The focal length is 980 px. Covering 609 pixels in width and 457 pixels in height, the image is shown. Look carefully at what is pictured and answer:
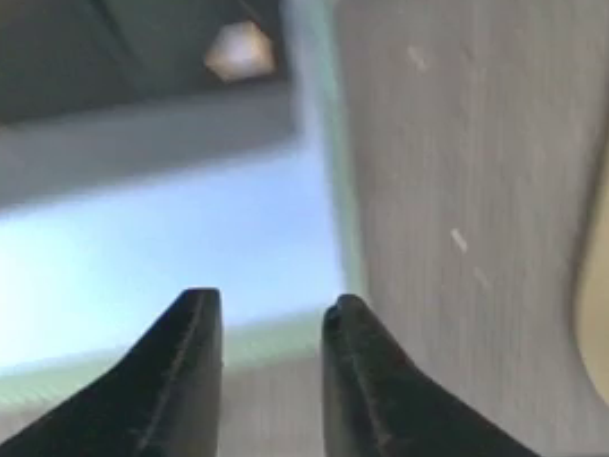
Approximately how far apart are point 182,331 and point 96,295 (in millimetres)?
93

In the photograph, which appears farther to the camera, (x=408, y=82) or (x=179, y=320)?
(x=408, y=82)

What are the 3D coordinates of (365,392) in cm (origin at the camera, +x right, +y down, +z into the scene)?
(0.6, 1.7, 10.1)

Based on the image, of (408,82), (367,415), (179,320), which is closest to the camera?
(367,415)

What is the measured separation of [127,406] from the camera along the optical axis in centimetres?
9.8

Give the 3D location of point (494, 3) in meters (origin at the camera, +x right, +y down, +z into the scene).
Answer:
(0.042, -0.050, 0.218)

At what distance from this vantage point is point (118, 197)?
204mm

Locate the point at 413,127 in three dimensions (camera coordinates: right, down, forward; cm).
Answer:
(2.5, -2.3, 22.3)

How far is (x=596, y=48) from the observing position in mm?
226

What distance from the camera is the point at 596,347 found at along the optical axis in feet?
0.74

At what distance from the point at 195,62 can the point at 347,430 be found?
103mm

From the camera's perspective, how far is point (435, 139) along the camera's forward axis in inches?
8.85

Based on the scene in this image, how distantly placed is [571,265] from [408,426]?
160 millimetres

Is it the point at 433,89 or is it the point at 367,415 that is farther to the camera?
the point at 433,89

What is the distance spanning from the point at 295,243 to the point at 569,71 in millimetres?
75

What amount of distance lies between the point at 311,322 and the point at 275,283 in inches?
0.57

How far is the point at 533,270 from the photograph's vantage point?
0.785ft

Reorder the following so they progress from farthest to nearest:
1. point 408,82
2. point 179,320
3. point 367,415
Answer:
point 408,82 → point 179,320 → point 367,415

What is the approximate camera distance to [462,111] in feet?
0.73

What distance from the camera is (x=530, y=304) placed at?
24.2cm

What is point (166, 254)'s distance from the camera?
211 mm
